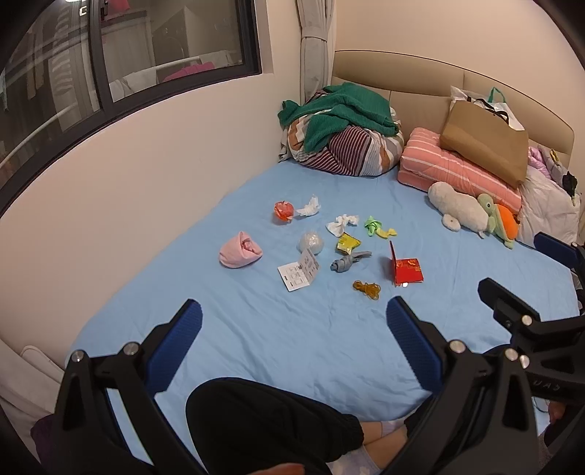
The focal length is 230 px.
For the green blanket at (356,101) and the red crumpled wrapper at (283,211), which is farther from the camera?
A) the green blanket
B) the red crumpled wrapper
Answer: A
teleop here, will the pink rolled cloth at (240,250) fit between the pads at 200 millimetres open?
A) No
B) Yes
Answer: B
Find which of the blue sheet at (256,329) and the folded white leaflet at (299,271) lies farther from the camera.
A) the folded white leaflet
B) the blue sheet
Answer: A
